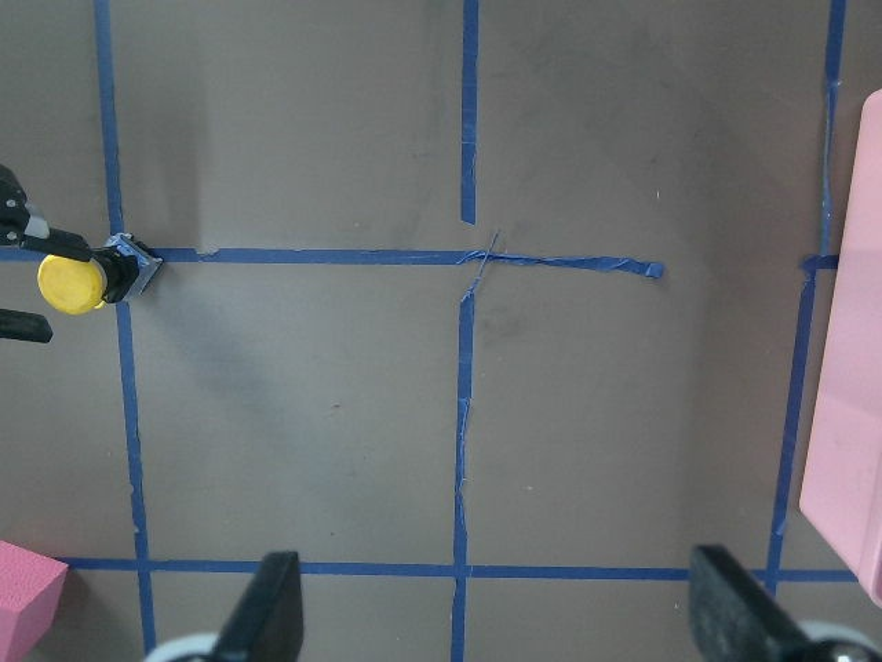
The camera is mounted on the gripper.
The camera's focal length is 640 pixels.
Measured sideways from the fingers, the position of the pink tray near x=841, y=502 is 24cm to the right.
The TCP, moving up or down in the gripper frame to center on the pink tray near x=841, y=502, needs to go 8cm down.
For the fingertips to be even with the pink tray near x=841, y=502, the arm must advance 25cm.
